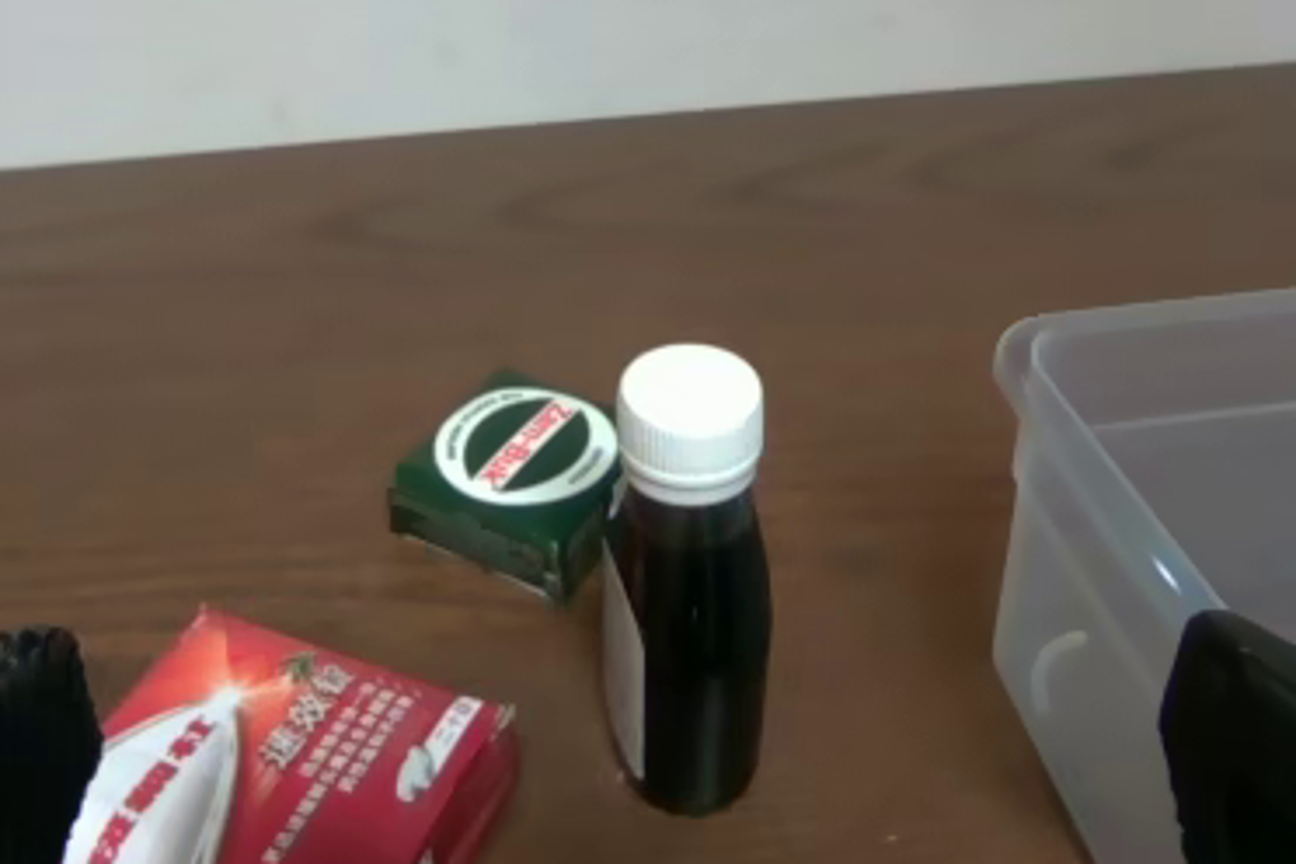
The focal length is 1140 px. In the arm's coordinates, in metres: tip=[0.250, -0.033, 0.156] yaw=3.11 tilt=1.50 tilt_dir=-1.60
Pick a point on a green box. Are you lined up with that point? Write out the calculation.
Green box: at (517, 475)
Where the gripper would land if lowered straight down: below the image
Offset right in the image ~ -0.024 m
Offset up in the image ~ 0.197 m
Image right, in the arm's axes = (cos(yaw), sin(yaw)) = (cos(3.11), sin(3.11)) = (-1.000, 0.032)
Image up, in the arm's axes = (-sin(yaw), cos(yaw)) = (-0.032, -1.000)
Move = offset right * image right + offset up * image up = -0.024 * (-1.000, 0.032) + 0.197 * (-0.032, -1.000) = (0.018, -0.198) m
New position = tip + move = (0.250, -0.033) + (0.018, -0.198) = (0.268, -0.231) m
Distance to move = sqrt(0.018**2 + (-0.198)**2) = 0.199 m
Lined up (within 0.02 m)? 0.199 >= 0.02, so no
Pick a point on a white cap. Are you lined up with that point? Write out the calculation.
White cap: at (691, 419)
Where the gripper would land if lowered straight down: below the image
Offset right in the image ~ 0.018 m
Offset up in the image ~ 0.113 m
Image right, in the arm's axes = (cos(yaw), sin(yaw)) = (cos(3.11), sin(3.11)) = (-1.000, 0.032)
Image up, in the arm's axes = (-sin(yaw), cos(yaw)) = (-0.032, -1.000)
Move = offset right * image right + offset up * image up = 0.018 * (-1.000, 0.032) + 0.113 * (-0.032, -1.000) = (-0.022, -0.112) m
New position = tip + move = (0.250, -0.033) + (-0.022, -0.112) = (0.228, -0.145) m
Distance to move = sqrt((-0.022)**2 + (-0.112)**2) = 0.114 m
Lined up (within 0.02 m)? 0.114 >= 0.02, so no
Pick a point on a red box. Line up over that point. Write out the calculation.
Red box: at (287, 764)
Where the gripper would land if lowered straight down: below the image
Offset right in the image ~ -0.067 m
Offset up in the image ~ 0.092 m
Image right, in the arm's axes = (cos(yaw), sin(yaw)) = (cos(3.11), sin(3.11)) = (-1.000, 0.032)
Image up, in the arm's axes = (-sin(yaw), cos(yaw)) = (-0.032, -1.000)
Move = offset right * image right + offset up * image up = -0.067 * (-1.000, 0.032) + 0.092 * (-0.032, -1.000) = (0.064, -0.094) m
New position = tip + move = (0.250, -0.033) + (0.064, -0.094) = (0.314, -0.127) m
Distance to move = sqrt(0.064**2 + (-0.094)**2) = 0.114 m
Lined up before the move (within 0.02 m)? 0.114 >= 0.02, so no
